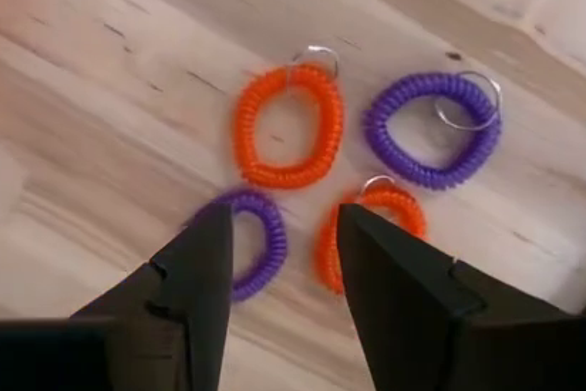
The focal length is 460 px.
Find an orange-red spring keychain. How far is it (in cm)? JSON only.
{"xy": [305, 76], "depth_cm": 19.1}
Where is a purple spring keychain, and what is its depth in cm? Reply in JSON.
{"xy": [450, 86], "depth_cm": 18.8}
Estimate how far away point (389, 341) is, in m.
0.08
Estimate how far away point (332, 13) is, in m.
0.19
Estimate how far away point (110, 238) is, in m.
0.21
